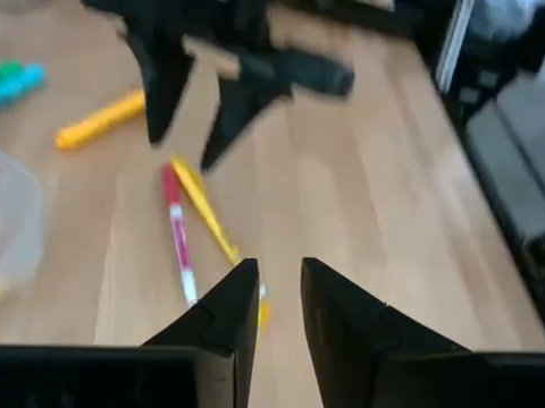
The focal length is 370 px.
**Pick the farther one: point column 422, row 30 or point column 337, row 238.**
point column 422, row 30

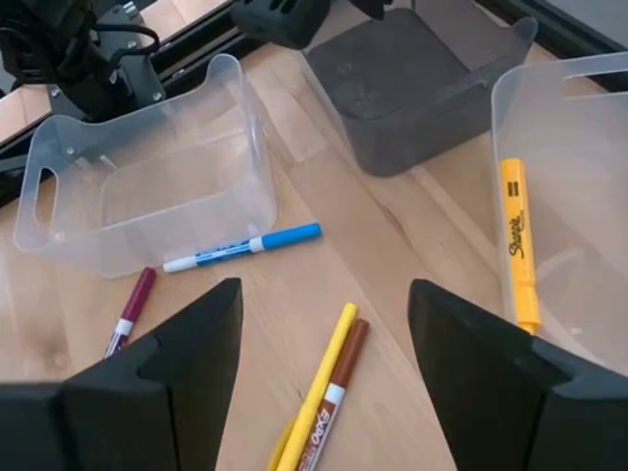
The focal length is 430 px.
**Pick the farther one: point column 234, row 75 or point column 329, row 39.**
point column 329, row 39

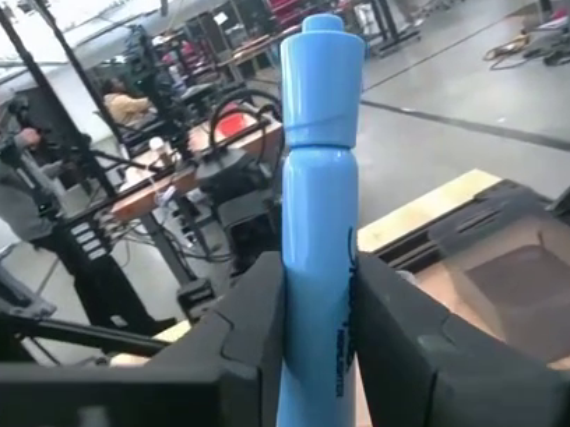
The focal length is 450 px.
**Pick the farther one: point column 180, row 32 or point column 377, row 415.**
point column 180, row 32

